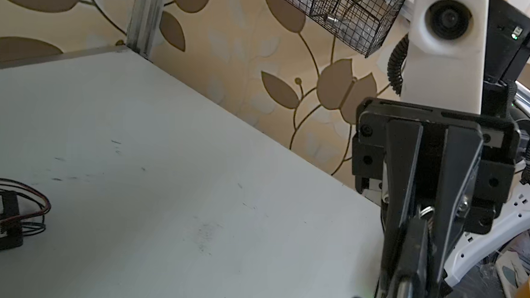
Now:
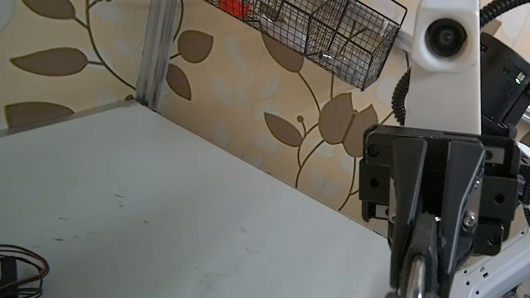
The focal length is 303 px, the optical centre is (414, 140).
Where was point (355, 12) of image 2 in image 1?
out of view
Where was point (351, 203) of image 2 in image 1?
[345, 168]
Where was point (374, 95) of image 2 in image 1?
[375, 63]
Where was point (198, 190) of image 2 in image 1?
[194, 143]
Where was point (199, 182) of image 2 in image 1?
[195, 135]
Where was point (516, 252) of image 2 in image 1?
[503, 217]
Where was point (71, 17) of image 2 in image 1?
out of view
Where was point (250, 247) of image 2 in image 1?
[247, 203]
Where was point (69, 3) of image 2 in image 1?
out of view
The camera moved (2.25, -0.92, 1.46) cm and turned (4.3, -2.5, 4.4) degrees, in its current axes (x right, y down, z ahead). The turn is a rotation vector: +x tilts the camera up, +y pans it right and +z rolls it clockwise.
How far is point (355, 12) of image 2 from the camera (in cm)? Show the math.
Match in image 1: out of view, so can't triangulate
Depth ≈ 62.7 cm
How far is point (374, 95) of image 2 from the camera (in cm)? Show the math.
Match in image 1: (375, 63)
Lens distortion: small
Corrected for the turn = (375, 63) rotated by (-4.3, 2.5, -4.4) degrees = (384, 90)
Disparity in x = 384 - 374 = 10 px
Pixels from centre = 384 - 414 = -30 px
Depth = (focal length · move right - pixels from centre · move ahead) / disparity = (303 · 2.25 - (-30) · 1.46) / 10 = (681.75 - (-43.8)) / 10 = 725.55 / 10 = 72.6 cm
